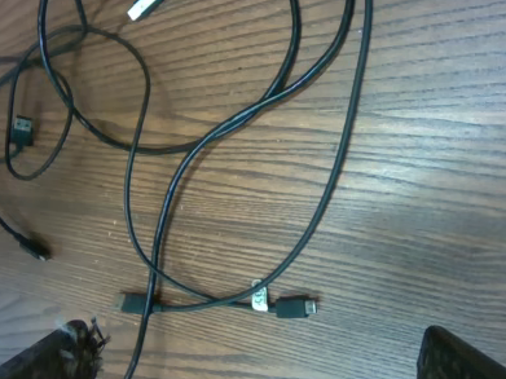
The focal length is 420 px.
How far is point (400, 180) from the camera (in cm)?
23.9
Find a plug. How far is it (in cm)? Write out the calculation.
Pixel: (291, 307)
Opposite edges: (275, 307), (316, 307)
Apparent size = 316 - 275 = 41 px
True size: about 2.7 cm
Depth = focal length * true size / apparent size = 420 * 2.7 / 41 = 27.7 cm
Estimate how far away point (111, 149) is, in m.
0.33
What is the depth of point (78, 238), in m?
0.34
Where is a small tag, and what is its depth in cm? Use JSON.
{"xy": [260, 296], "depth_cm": 27.8}
